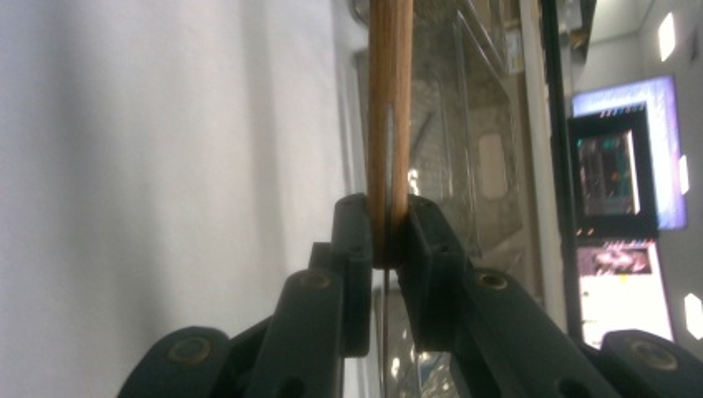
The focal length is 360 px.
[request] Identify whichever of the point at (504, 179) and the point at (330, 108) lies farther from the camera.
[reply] the point at (504, 179)
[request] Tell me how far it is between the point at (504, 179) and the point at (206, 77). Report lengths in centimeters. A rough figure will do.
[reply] ~39 centimeters
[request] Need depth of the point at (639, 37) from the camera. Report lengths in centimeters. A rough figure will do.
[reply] ~292 centimeters
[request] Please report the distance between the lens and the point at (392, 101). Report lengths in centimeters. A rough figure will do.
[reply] ~8 centimeters
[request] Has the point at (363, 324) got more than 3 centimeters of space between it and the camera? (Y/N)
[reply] Y
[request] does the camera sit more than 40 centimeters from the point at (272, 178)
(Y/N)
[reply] N
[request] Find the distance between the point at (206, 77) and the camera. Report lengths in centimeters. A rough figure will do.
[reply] ~15 centimeters
